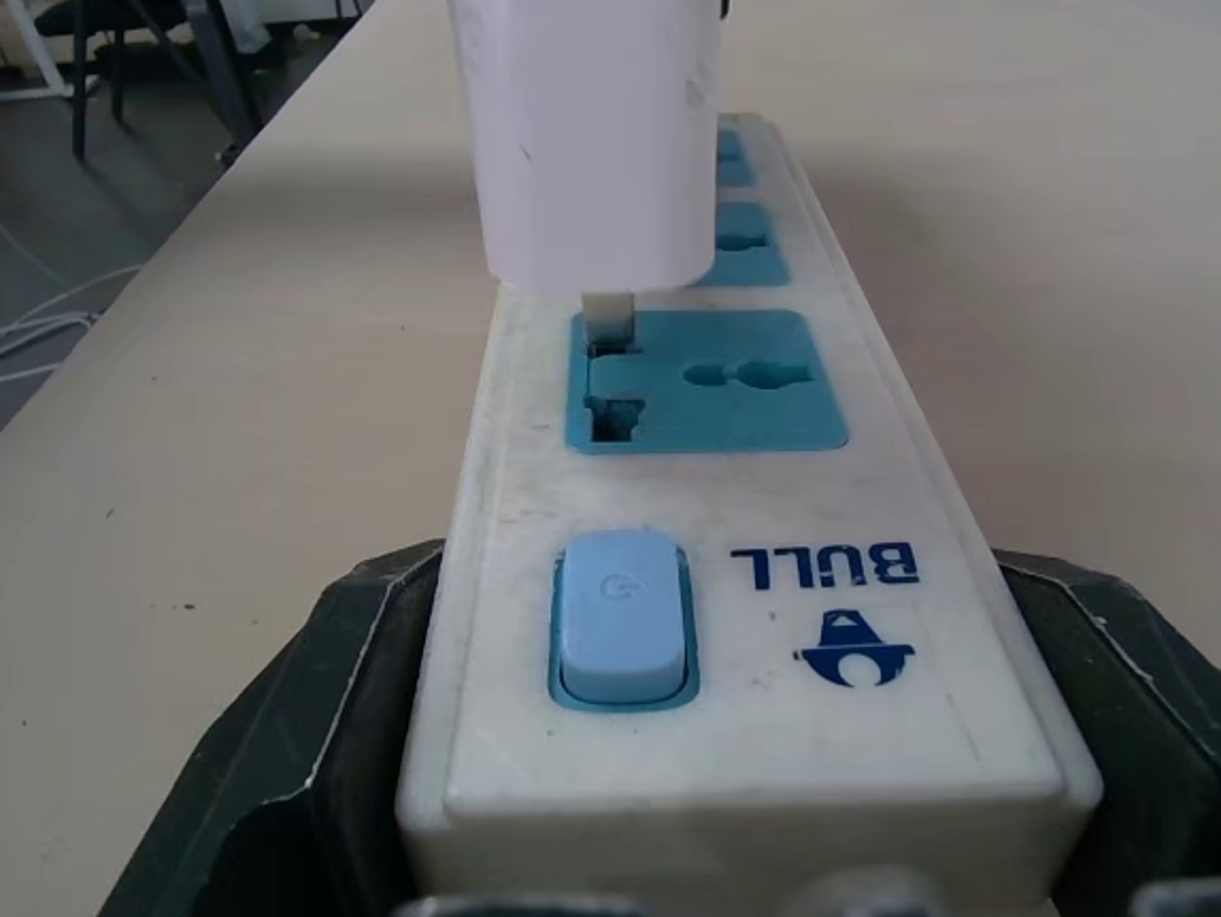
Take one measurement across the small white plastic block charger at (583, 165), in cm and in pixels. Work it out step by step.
Physical size ≈ 2.2 cm
Endpoints: (475, 165), (715, 165)
Size in pixels = 715 - 475 = 240 px
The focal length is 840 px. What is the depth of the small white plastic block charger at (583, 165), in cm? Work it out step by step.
Distance from the camera = focal length · physical size / size in pixels = 840 · 2.2 / 240 = 7.7 cm
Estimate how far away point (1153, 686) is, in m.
0.064
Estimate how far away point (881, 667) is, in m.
0.069
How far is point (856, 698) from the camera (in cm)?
6.7
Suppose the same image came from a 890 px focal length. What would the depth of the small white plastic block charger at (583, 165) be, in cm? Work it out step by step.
Distance from the camera = focal length · physical size / size in pixels = 890 · 2.2 / 240 = 8.2 cm
